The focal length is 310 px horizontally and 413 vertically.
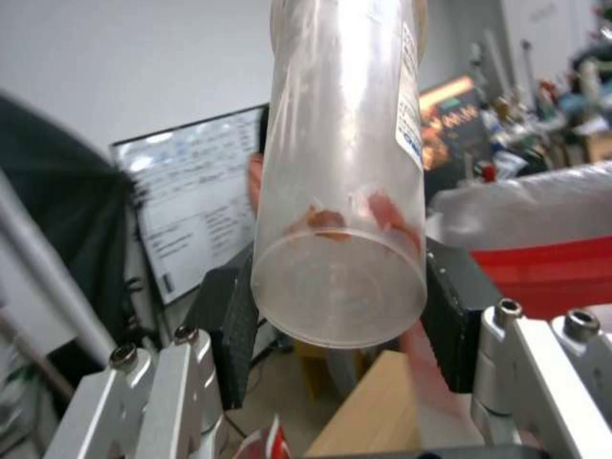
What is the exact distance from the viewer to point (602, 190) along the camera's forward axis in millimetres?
281

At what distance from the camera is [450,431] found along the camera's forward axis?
263mm

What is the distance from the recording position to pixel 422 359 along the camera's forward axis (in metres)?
0.28

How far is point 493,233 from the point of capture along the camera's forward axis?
0.34 m
